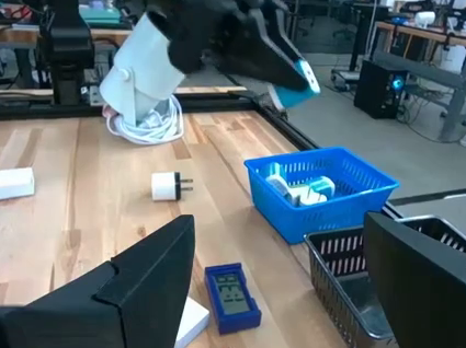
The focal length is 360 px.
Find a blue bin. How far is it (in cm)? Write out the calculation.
Position in the image: (372, 192)
Endpoints: (255, 205), (390, 178)
Size in pixels = sqrt((390 - 255)**2 + (205 - 178)**2) = 138 px
Real size ~ 16.3 cm
Depth = focal length * real size / size in pixels = 360 * 16.3 / 138 = 42.5 cm
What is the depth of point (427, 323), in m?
0.075
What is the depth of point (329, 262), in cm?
33.4
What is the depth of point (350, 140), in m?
2.956
